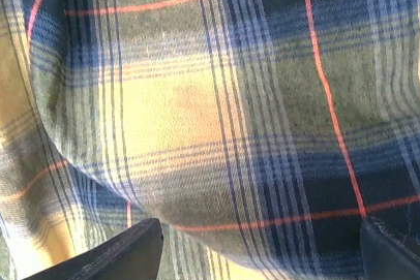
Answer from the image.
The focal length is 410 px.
> how much further forward from fingertips to the plaid cloth located at x=274, y=98
Roughly is fine.
5 cm
